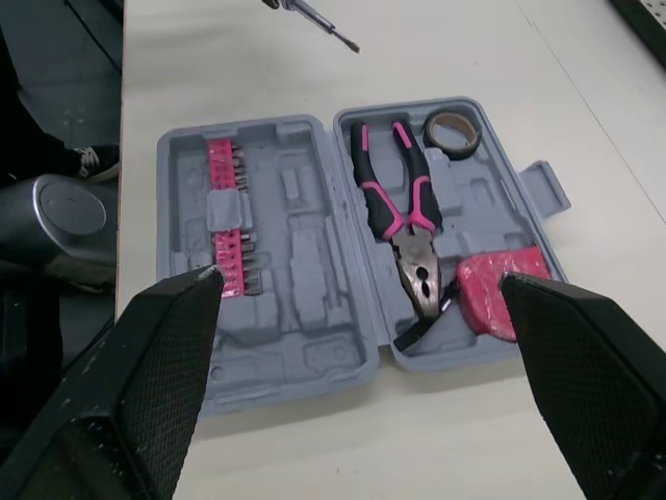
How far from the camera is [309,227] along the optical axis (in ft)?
0.864

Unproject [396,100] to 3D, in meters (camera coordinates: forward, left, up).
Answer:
(0.330, -0.050, 0.125)

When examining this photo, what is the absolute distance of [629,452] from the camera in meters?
0.061

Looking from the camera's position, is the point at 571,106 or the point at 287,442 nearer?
the point at 287,442

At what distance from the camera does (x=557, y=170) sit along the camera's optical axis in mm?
308

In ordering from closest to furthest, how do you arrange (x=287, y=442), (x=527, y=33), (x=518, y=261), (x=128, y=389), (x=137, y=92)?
(x=128, y=389), (x=287, y=442), (x=518, y=261), (x=137, y=92), (x=527, y=33)

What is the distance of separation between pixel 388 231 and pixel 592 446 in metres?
0.197

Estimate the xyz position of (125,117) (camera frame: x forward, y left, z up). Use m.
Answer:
(0.318, 0.165, 0.108)

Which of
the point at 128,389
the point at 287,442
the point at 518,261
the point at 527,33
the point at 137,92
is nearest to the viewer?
the point at 128,389

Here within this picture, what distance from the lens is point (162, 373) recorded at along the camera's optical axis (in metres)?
0.065

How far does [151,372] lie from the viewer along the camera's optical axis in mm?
62

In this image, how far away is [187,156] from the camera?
29.2 cm

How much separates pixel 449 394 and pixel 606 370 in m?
0.175

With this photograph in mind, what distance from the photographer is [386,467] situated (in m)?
0.211

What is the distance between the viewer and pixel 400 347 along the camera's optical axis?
0.741ft

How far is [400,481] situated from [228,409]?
9.5 cm

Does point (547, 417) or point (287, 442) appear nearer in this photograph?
point (547, 417)

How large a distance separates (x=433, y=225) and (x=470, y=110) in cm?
10.8

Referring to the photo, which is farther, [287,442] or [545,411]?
[287,442]

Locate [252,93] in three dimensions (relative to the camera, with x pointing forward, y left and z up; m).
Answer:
(0.328, 0.067, 0.130)

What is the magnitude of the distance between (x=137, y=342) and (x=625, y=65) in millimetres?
472

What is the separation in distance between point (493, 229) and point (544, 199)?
0.039 metres

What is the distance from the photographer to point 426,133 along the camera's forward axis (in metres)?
0.301
